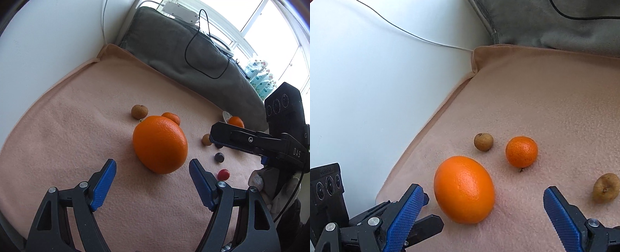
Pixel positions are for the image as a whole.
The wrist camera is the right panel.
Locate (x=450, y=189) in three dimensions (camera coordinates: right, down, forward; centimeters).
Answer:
(-1.4, 5.9, 15.0)

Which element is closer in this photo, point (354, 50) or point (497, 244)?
point (497, 244)

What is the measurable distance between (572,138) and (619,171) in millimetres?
69

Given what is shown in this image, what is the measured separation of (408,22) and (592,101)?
1.095ft

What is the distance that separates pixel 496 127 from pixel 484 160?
0.05 m

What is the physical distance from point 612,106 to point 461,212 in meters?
0.22

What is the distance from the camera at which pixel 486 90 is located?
1.039ft

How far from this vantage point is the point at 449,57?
34.4cm

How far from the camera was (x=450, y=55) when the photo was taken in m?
0.34

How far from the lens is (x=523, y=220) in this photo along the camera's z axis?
141mm

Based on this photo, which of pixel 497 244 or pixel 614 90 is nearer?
pixel 497 244

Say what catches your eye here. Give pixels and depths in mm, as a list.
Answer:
- brown longan (483,142): 217 mm
- small mandarin (521,151): 166 mm

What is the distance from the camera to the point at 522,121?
22.4 cm

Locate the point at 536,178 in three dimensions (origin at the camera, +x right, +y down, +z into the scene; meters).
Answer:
(0.076, 0.056, 0.165)

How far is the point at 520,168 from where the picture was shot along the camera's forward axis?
18.3 centimetres

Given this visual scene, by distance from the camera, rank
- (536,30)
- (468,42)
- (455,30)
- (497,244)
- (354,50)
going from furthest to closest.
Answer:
(468,42) > (455,30) > (536,30) > (354,50) > (497,244)

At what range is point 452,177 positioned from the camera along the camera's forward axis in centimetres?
15.5

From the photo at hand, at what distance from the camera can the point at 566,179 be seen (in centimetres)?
14.3
